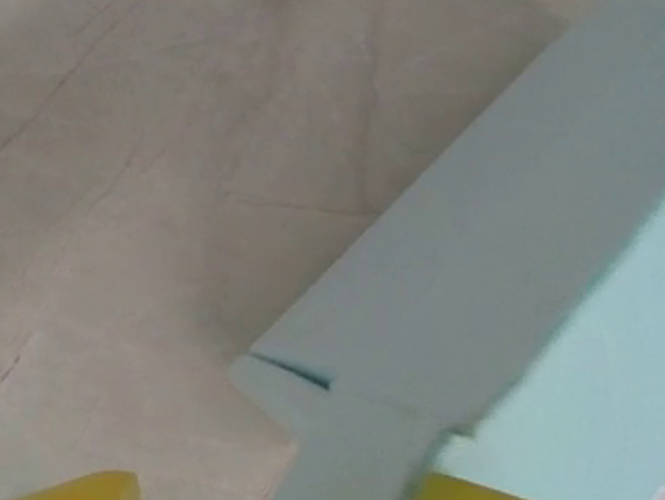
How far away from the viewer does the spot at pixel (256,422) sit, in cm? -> 23.5 cm or so.
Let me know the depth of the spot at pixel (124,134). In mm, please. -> Close to 237 mm.
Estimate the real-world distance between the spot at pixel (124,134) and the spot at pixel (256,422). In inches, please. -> My estimate is 3.7 in.
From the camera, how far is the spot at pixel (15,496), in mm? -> Estimated at 221 mm.
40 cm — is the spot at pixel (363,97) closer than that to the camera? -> Yep
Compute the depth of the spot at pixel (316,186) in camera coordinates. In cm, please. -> 24.5 cm from the camera.
